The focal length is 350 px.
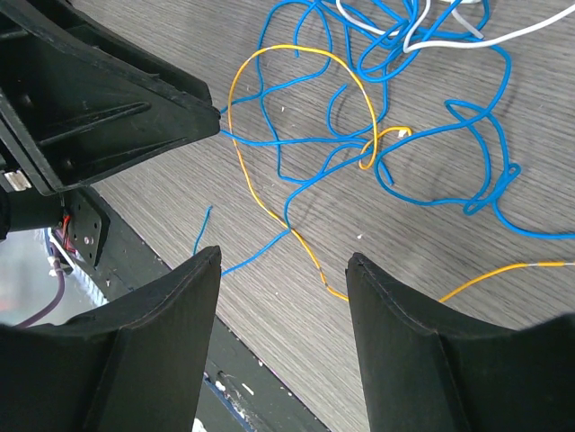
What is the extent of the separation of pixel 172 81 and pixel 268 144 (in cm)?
7.0

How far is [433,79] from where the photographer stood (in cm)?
17.1

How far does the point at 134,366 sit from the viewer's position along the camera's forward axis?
0.223 feet

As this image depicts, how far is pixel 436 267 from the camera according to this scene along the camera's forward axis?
18.0cm

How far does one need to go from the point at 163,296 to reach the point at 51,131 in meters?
0.105

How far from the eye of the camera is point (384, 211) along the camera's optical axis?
0.633ft

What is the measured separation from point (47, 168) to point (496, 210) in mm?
199

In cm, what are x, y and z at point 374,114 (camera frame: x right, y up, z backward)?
(4.3, 5.1, -17.9)

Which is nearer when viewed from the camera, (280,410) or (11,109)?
(11,109)

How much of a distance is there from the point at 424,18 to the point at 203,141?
0.173 metres

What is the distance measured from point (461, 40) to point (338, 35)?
0.066m

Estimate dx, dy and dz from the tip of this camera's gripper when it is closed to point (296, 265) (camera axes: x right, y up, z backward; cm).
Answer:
(0.8, -1.5, -8.4)

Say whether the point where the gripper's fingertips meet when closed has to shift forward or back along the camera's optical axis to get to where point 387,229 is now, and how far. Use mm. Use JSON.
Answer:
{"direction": "forward", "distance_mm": 44}

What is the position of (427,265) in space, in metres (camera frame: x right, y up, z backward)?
(0.072, -0.026, -0.183)

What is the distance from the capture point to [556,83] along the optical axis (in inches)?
5.63

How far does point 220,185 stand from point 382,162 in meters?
0.128

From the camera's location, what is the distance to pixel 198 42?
0.264 m

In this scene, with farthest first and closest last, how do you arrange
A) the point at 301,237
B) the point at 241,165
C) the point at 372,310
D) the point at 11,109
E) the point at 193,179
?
the point at 193,179, the point at 241,165, the point at 301,237, the point at 11,109, the point at 372,310

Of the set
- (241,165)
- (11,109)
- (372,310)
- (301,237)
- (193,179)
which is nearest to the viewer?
(372,310)

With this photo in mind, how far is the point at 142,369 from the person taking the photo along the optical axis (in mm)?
72

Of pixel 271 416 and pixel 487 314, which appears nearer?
pixel 487 314

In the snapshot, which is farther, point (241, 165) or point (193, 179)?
point (193, 179)

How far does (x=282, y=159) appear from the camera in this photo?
23.0cm

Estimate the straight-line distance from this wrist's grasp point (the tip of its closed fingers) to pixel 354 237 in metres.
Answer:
0.070

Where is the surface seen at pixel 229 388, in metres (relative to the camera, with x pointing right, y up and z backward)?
(-0.049, -0.142, -0.289)

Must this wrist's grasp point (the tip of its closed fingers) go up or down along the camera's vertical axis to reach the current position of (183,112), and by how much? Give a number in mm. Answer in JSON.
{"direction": "up", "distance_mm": 68}

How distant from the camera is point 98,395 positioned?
6.0 cm
